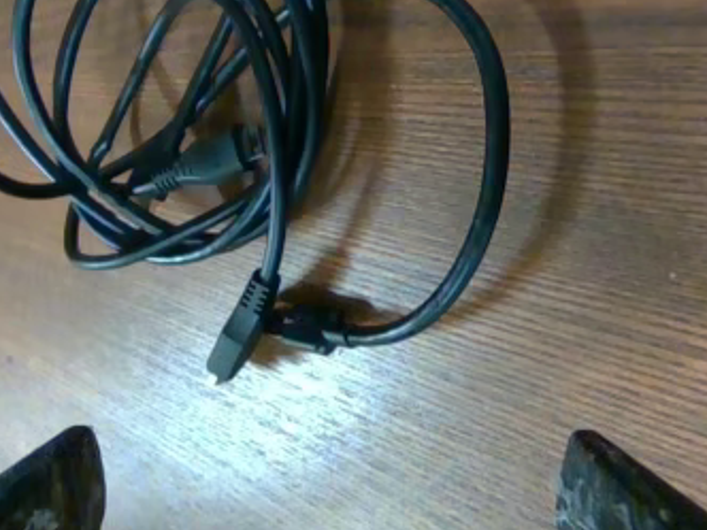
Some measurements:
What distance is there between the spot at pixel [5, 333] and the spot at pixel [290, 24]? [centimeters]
30 cm
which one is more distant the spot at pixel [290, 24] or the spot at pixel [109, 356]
the spot at pixel [109, 356]
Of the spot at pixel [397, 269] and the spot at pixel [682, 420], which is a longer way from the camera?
the spot at pixel [397, 269]
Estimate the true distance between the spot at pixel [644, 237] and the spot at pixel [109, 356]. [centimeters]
25 cm
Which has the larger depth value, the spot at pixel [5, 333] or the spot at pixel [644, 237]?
the spot at pixel [5, 333]
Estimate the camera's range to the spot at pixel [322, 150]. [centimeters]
22 cm
